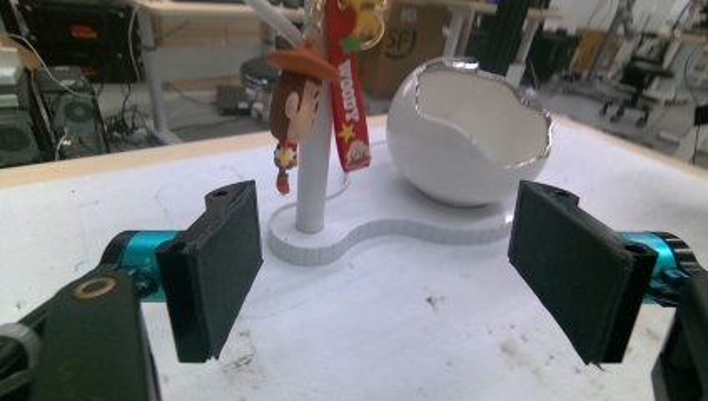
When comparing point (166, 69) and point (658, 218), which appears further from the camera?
point (166, 69)

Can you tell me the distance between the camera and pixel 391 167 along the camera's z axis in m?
0.357

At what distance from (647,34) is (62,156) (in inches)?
177.13

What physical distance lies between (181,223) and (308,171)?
0.348 feet

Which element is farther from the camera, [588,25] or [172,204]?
[588,25]

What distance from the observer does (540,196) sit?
0.093 meters

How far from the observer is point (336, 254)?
0.819 feet

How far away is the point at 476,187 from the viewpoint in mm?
268

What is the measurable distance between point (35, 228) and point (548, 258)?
296mm

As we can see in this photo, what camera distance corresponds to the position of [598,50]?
12.082ft

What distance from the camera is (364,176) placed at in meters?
0.334

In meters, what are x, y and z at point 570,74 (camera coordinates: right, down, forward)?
(2.328, -1.336, 3.838)

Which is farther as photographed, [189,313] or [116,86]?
[116,86]

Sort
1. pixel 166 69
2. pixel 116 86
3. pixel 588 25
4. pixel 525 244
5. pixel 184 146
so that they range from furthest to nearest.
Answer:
pixel 588 25
pixel 116 86
pixel 166 69
pixel 184 146
pixel 525 244

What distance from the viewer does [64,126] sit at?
1.281 metres

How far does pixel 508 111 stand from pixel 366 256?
19.8 cm

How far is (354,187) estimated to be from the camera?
0.313 metres

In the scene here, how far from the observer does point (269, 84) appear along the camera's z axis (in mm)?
1046

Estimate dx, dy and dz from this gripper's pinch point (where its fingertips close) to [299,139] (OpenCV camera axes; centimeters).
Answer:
(-3.8, -3.8, 7.6)

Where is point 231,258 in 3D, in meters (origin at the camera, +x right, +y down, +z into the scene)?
(-0.028, 0.014, 0.083)

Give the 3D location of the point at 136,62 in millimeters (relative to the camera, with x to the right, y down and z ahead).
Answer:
(-1284, -810, 2126)

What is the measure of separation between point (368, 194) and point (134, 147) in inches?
63.94

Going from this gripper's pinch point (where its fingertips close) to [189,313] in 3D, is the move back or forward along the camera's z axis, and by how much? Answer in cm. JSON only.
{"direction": "back", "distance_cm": 4.2}

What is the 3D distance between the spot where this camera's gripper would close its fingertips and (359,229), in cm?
15.6

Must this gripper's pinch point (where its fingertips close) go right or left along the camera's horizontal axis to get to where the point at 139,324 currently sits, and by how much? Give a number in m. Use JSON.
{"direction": "left", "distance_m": 0.043}

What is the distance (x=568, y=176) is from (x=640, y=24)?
13.841 feet

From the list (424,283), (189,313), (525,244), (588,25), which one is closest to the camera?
(189,313)
